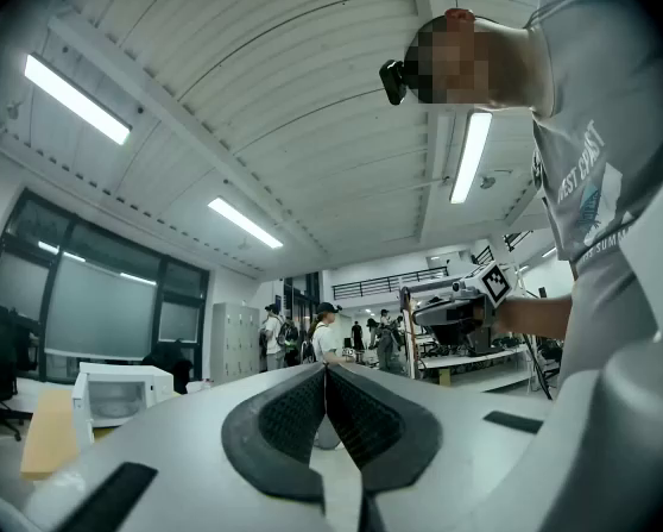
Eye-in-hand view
**Question:** How far back is point 258,346 relative to point 189,237, as seen by the camera? No need to be exact.
**Answer:** 0.6 metres.

**Question:** How far back is point 487,220 relative to point 346,200, as seen by the camera? No need to be exact.
**Answer:** 0.5 metres.

**Question:** How far back is point 421,188 relative to point 475,289, as seen by the camera? No need to be exact.
**Answer:** 2.0 metres.

**Question:** How far off is point 208,276 from whoever took this picture? No need to be exact.
**Answer:** 3.4 metres.

